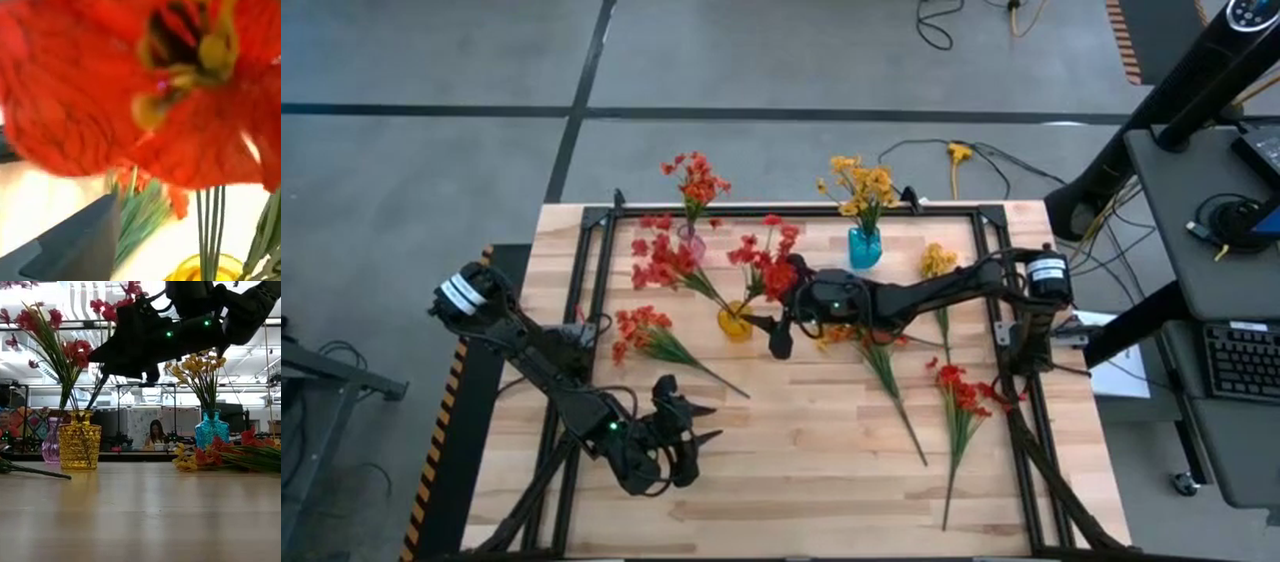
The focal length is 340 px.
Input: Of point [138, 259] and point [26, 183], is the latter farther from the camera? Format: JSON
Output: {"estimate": true}
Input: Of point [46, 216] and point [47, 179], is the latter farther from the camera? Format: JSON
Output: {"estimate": true}
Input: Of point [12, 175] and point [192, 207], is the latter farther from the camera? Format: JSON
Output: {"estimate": false}
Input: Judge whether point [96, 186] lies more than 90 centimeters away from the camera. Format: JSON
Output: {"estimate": false}
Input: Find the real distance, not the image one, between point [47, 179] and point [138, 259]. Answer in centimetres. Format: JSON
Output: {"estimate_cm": 17.4}
